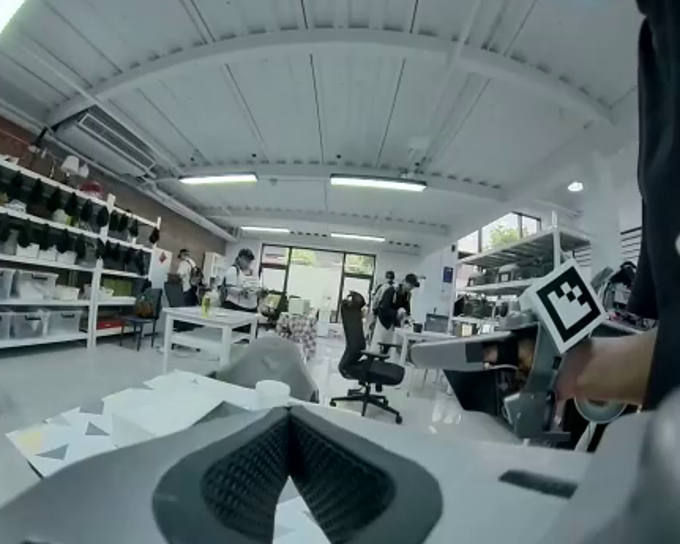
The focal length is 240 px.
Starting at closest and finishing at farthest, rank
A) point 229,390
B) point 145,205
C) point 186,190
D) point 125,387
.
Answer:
point 229,390, point 125,387, point 145,205, point 186,190

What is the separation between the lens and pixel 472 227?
464.4cm

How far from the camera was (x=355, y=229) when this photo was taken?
207.26 inches

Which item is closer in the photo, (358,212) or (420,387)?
(420,387)

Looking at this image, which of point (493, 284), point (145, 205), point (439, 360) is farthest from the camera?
point (145, 205)

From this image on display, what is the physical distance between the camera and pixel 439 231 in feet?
17.458

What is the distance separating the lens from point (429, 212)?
183.33 inches

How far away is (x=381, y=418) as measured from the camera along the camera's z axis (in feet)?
6.723

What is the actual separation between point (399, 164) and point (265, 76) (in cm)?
205.4

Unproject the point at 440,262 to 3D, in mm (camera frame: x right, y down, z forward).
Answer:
(2559, -253, 6067)

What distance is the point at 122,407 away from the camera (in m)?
0.392

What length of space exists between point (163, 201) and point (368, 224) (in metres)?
4.209

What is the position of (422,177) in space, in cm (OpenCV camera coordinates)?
(120.4, -134.8, 337.4)

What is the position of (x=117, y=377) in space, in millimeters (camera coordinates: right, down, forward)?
(-2071, 1014, 1505)

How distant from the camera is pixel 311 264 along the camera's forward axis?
5050mm

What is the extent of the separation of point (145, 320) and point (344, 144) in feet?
11.358

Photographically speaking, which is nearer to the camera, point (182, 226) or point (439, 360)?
point (439, 360)

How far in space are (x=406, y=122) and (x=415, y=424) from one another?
3.013m

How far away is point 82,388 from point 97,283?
4.994 feet

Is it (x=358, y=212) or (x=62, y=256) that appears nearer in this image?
(x=62, y=256)

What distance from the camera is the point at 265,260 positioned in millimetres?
4879

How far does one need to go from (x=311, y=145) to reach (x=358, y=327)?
232.2 cm

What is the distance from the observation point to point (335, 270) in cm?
512.8
